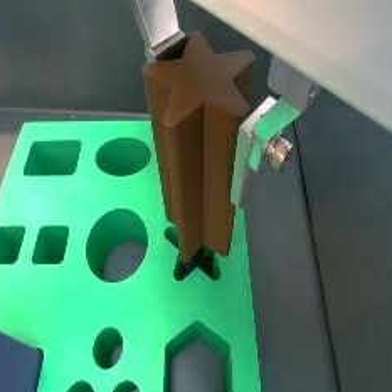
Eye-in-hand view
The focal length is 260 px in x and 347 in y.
Prompt: What's the distance from my viewpoint to the post @ (194,155)?
(A) 23 cm
(B) 13 cm
Response: B

Prompt: Pixel (95,199) nearer to the lens than pixel (177,179)?
(A) Yes
(B) No
Response: B

Prompt: How far back from the lens is pixel (96,280)?
(A) 21 cm
(B) 92 cm
(C) 44 cm
Response: A

Prompt: Who's farther from the camera here, pixel (182,106) or pixel (353,199)?
(A) pixel (353,199)
(B) pixel (182,106)
Response: A

Prompt: Estimate the camera's range to pixel (381,192).
(A) 12 cm
(B) 8 cm
(C) 24 cm
(D) 17 cm
Response: C

Prompt: What's the distance from my viewpoint to pixel (350,322)?
(A) 23 cm
(B) 33 cm
Response: A

Prompt: Checking: how far is pixel (381,192) from the post @ (194,155)?
(A) 10 cm
(B) 44 cm
(C) 92 cm
(D) 21 cm
Response: D

